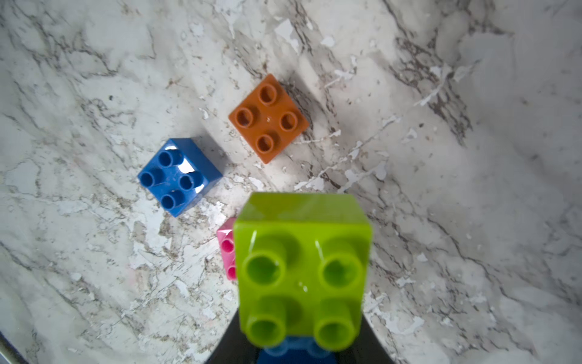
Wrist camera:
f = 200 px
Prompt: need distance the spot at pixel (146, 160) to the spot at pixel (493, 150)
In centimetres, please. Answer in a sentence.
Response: distance from the spot at pixel (146, 160) to the spot at pixel (493, 150) is roughly 21.6 cm

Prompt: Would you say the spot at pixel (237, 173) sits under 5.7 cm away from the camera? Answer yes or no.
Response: no

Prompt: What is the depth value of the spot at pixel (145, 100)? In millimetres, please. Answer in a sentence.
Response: The z-distance from the camera to the spot at pixel (145, 100) is 128 mm.

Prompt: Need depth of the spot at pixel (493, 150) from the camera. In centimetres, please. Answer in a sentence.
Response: The spot at pixel (493, 150) sits 12.0 cm from the camera.

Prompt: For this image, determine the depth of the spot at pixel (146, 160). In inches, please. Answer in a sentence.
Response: Looking through the camera, the spot at pixel (146, 160) is about 5.3 in away.

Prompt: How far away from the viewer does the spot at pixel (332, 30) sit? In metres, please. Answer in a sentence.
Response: The distance between the lens and the spot at pixel (332, 30) is 0.114 m.

